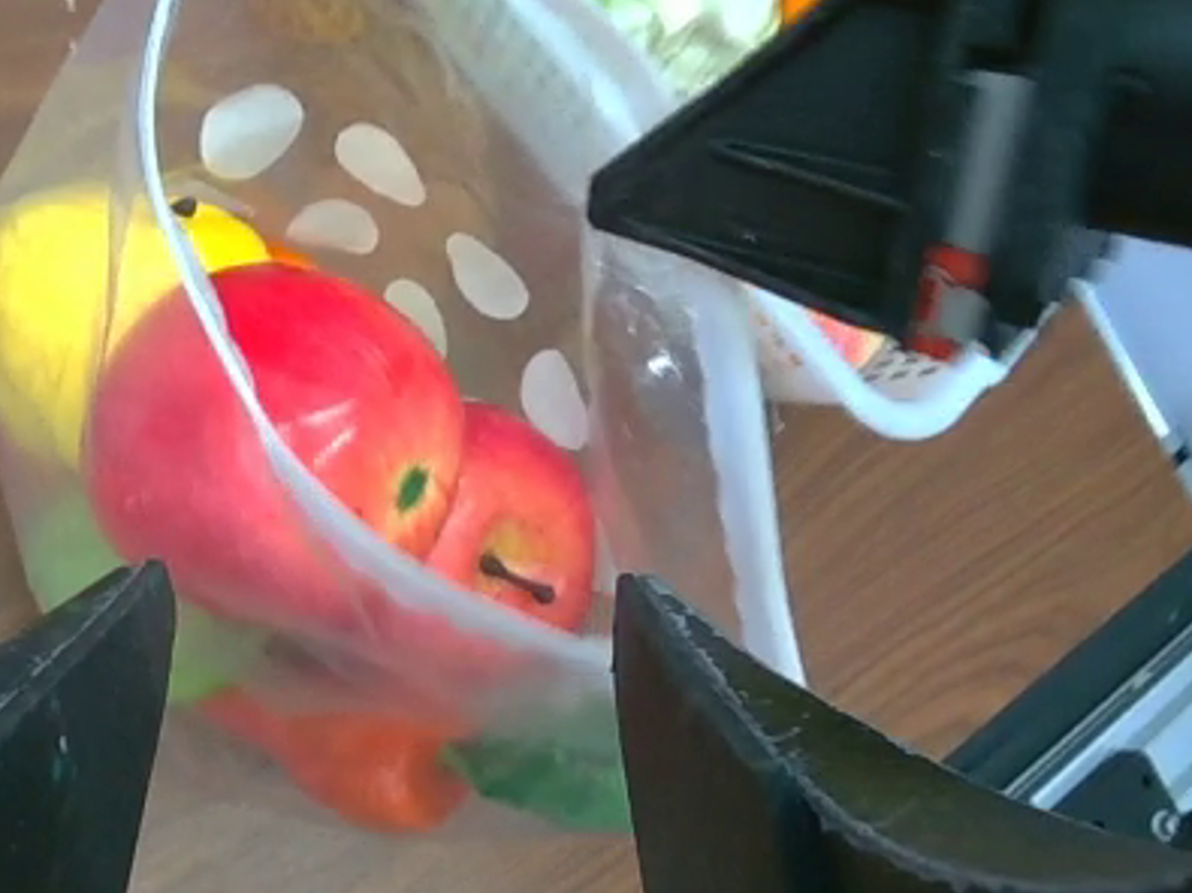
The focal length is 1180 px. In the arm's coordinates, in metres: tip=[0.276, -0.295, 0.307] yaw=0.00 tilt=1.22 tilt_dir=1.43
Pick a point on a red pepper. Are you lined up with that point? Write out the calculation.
Red pepper: pixel (378, 773)
Spot straight below the gripper: (123, 750)
Gap right in the picture ≈ 0.046 m
Gap up in the picture ≈ -0.013 m
Picture right, in the arm's axes = (cos(yaw), sin(yaw)) = (cos(0.00), sin(0.00)) = (1.000, 0.000)
Picture up, in the arm's axes = (-sin(yaw), cos(yaw)) = (0.000, 1.000)
Move = gap right × picture right + gap up × picture up = 0.046 × (1.000, 0.000) + (-0.013) × (0.000, 1.000) = (0.046, -0.013) m
Target = tip + move = (0.276, -0.295) + (0.046, -0.013) = (0.322, -0.308) m
Length of the move = √(0.046² + (-0.013)²) = 0.048 m
Lined up (within 0.02 m)? 0.048 ≥ 0.02, so no
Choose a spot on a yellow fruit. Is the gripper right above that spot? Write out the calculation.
Yellow fruit: pixel (43, 336)
Spot straight below the gripper: (123, 750)
Gap right in the picture ≈ -0.044 m
Gap up in the picture ≈ 0.082 m
Picture right, in the arm's axes = (cos(yaw), sin(yaw)) = (cos(0.00), sin(0.00)) = (1.000, 0.000)
Picture up, in the arm's axes = (-sin(yaw), cos(yaw)) = (0.000, 1.000)
Move = gap right × picture right + gap up × picture up = -0.044 × (1.000, 0.000) + 0.082 × (0.000, 1.000) = (-0.044, 0.082) m
Target = tip + move = (0.276, -0.295) + (-0.044, 0.082) = (0.232, -0.213) m
Length of the move = √((-0.044)² + 0.082²) = 0.093 m
Lined up (within 0.02 m)? 0.093 ≥ 0.02, so no
